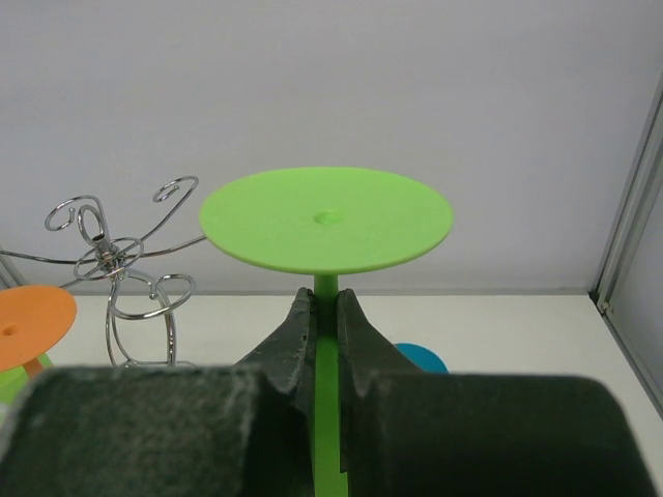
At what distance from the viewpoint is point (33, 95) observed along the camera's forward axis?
63.9 centimetres

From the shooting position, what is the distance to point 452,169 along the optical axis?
2.036 ft

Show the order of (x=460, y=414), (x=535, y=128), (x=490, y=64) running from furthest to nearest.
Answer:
1. (x=535, y=128)
2. (x=490, y=64)
3. (x=460, y=414)

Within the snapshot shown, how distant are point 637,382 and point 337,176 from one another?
60.0 centimetres

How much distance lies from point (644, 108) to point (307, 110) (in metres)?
0.462

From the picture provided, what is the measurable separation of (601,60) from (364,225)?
0.573m

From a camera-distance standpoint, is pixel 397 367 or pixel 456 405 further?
pixel 397 367

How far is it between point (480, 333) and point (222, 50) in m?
0.573

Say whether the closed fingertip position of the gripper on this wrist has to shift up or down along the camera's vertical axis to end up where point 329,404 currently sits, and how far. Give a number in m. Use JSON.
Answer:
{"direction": "down", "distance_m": 0.032}

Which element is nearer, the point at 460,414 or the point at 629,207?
the point at 460,414

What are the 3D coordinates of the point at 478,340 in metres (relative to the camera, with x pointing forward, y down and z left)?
(0.626, 0.138, -0.226)

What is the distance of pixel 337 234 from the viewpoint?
0.109m

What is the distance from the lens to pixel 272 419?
4.4 centimetres

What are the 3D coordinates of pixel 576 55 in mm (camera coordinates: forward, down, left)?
(512, -252, -312)

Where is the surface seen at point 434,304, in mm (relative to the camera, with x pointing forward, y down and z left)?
(704, 94, -177)

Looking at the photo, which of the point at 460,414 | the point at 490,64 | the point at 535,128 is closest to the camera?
the point at 460,414

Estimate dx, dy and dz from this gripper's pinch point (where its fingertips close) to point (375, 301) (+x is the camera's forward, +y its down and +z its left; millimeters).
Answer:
(580, 73, -78)

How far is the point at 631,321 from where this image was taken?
0.622 meters

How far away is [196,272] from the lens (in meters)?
0.813

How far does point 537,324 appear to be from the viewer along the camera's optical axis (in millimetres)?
639

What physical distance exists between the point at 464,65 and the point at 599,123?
20.7 centimetres

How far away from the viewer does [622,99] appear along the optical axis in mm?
534

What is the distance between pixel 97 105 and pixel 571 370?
816 mm

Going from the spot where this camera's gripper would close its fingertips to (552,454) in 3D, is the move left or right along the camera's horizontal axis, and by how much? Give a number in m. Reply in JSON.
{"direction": "right", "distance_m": 0.018}

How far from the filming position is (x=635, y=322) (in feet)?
2.014

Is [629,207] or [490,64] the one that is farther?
[629,207]

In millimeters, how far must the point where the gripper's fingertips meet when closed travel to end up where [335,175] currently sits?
45
